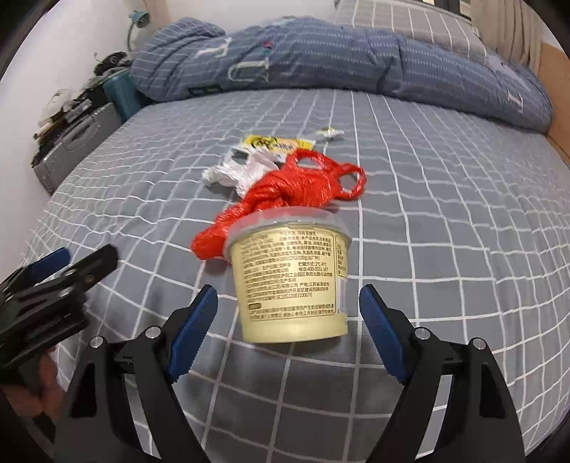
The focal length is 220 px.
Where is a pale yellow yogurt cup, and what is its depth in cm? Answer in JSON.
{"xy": [285, 254], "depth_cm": 11.1}
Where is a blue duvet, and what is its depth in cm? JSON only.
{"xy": [191, 58], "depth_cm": 56.8}
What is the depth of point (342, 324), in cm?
10.9
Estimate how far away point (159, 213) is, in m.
0.249
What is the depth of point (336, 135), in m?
0.335
